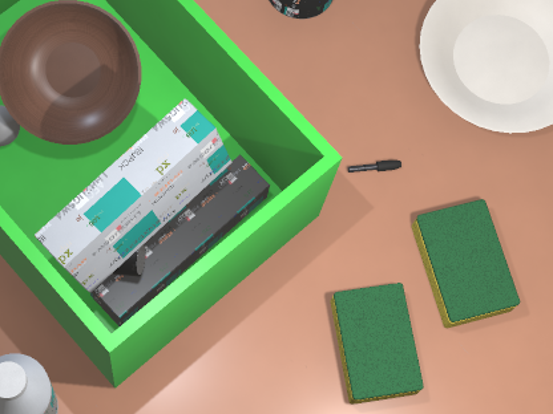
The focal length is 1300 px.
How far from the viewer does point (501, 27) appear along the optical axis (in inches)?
53.68

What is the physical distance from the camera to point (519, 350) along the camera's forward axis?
1263 mm

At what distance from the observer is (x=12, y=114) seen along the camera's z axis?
47.58 inches

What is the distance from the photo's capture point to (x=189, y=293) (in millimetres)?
1108

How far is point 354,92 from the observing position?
4.365 ft

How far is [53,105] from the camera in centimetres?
125.0

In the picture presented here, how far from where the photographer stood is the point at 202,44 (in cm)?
118.3
